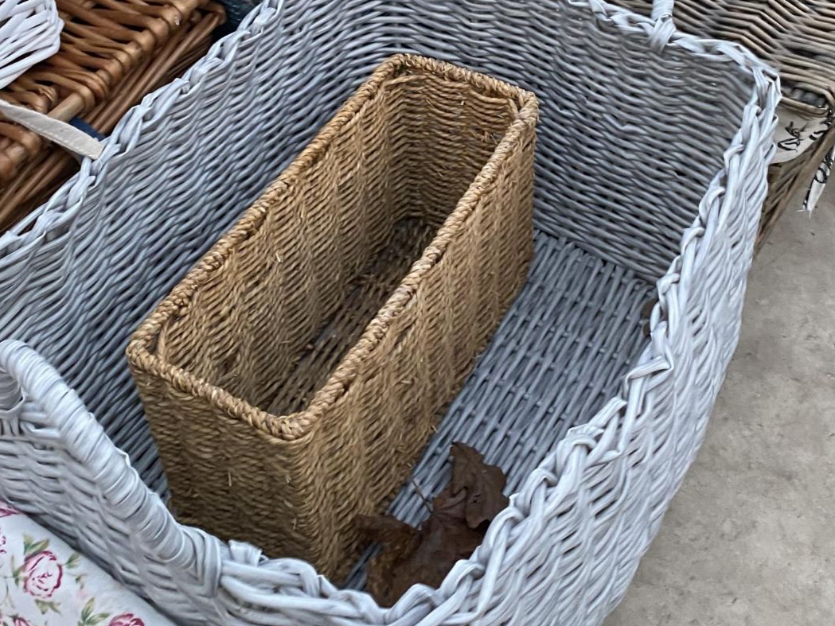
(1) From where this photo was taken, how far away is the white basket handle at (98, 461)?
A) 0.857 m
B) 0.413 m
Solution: A) 0.857 m
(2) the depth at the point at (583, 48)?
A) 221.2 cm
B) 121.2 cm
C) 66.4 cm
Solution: B) 121.2 cm
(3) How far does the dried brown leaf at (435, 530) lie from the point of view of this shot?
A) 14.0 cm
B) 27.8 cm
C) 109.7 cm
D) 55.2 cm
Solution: C) 109.7 cm
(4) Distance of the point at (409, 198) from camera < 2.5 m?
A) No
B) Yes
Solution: B) Yes
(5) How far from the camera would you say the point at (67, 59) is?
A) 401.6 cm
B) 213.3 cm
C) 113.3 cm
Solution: C) 113.3 cm
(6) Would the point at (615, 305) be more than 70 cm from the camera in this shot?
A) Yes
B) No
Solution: A) Yes
